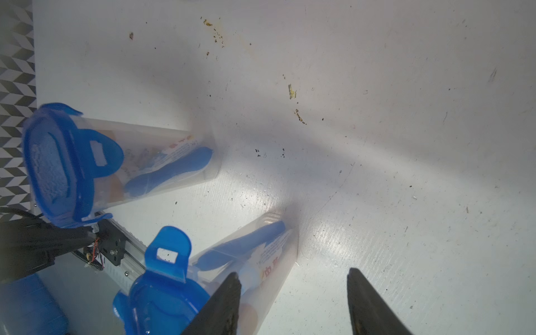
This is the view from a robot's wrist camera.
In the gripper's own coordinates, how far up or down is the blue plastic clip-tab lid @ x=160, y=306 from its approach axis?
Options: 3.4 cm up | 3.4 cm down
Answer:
3.4 cm down
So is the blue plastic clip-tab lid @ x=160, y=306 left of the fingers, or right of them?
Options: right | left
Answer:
left
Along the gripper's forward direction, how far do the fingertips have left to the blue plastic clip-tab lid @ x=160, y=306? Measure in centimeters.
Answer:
0.8 cm
